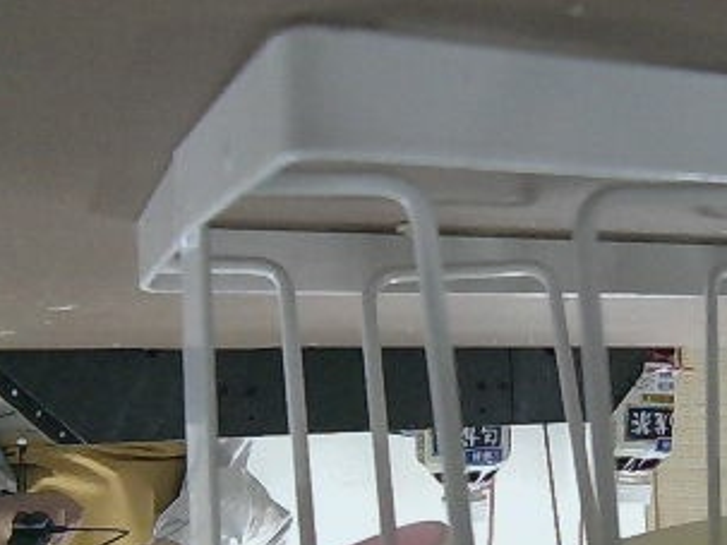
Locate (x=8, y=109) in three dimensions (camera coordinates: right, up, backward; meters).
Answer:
(-0.046, 0.021, -0.156)

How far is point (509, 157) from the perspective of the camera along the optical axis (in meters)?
0.13

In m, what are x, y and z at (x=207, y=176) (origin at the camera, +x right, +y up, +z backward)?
(-0.021, 0.013, -0.159)

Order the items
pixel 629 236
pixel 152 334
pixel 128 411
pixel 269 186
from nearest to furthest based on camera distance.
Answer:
pixel 269 186 → pixel 629 236 → pixel 152 334 → pixel 128 411

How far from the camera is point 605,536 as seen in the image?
15.2 cm

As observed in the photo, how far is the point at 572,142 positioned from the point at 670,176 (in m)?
0.01

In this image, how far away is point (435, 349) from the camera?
5.95 inches

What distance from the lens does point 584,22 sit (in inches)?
4.88

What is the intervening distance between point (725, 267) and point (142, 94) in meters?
0.16

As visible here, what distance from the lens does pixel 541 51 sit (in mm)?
131

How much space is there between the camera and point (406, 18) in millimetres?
123

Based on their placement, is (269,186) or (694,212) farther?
(694,212)

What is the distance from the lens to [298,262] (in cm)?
25.1

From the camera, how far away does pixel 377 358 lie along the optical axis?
9.29 inches

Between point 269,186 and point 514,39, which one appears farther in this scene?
point 269,186

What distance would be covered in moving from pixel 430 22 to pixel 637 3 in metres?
0.02

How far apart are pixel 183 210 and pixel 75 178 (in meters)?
0.03

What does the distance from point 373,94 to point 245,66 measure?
0.02 metres

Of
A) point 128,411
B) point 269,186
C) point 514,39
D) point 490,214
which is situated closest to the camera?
point 514,39

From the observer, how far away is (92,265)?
0.972 ft

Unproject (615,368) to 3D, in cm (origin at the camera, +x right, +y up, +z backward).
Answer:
(16.2, -6.1, -70.8)

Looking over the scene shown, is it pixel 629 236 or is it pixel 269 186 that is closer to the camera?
pixel 269 186
